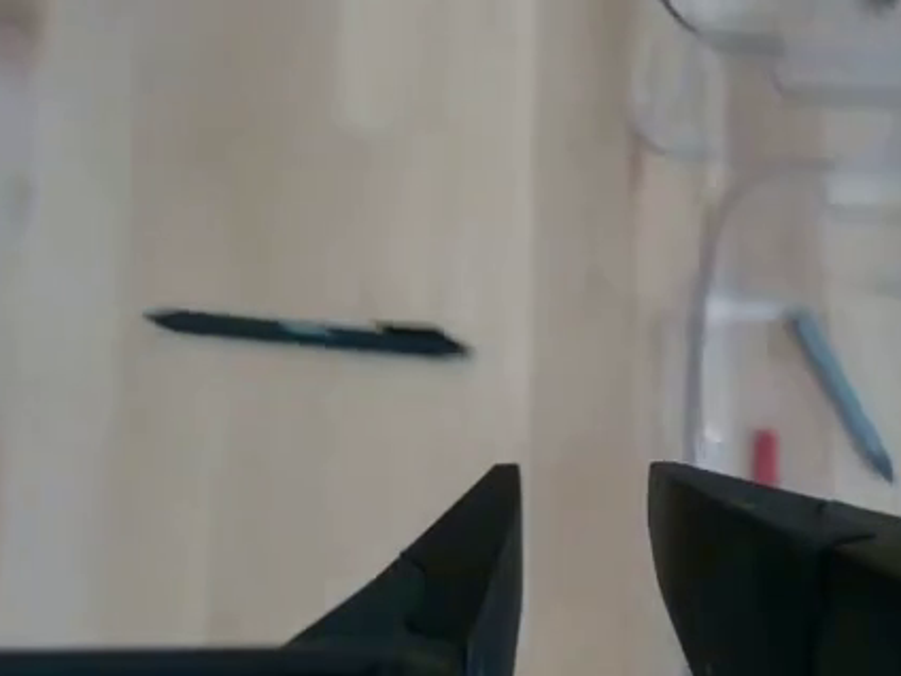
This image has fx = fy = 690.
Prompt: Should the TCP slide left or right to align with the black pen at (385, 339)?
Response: The answer is left.

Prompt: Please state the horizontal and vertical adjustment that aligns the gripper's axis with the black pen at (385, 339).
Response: Move 76 mm to the left and 39 mm down.

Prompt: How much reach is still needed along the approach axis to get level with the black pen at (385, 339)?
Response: About 208 mm along the axis.

